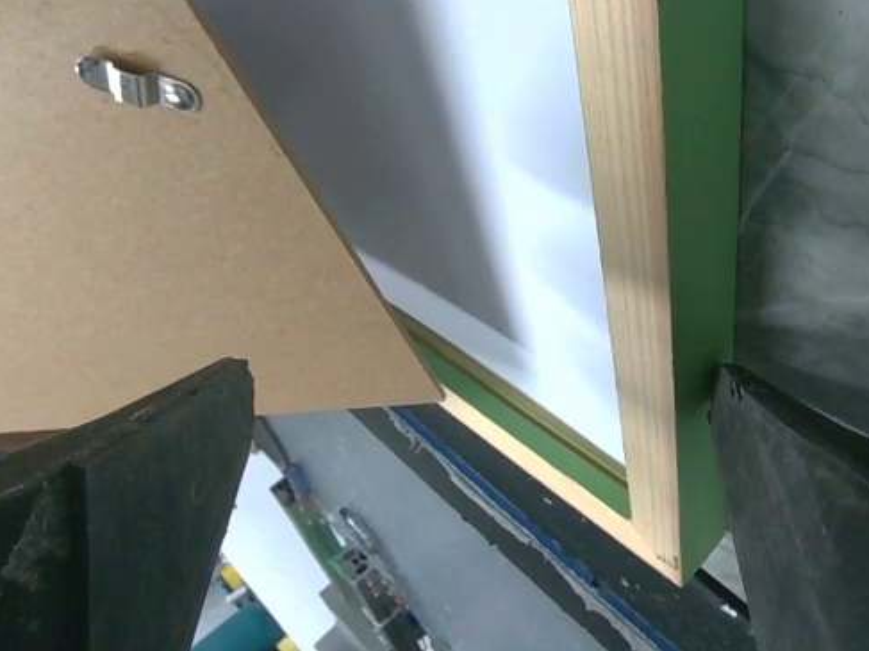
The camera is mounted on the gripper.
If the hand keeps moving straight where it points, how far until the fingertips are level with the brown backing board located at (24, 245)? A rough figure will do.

2 in

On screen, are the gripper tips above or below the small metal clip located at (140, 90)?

below

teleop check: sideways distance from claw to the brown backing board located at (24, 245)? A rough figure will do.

5 in to the left

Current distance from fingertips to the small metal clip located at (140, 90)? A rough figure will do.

3 in

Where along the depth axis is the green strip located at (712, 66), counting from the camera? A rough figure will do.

4 in

